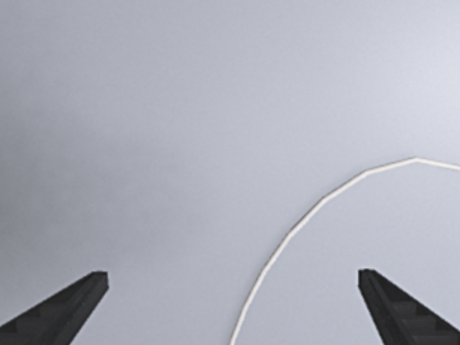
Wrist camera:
<question>Along the approach direction, how far must the gripper still advance to reach the point at (x=117, y=219), in inches?</question>
<answer>Something like 5.5 inches.</answer>
<question>is it lined up with the point at (x=117, y=219) within 2 inches or not
Write 1 for yes and 0 for no.</question>
<answer>0</answer>
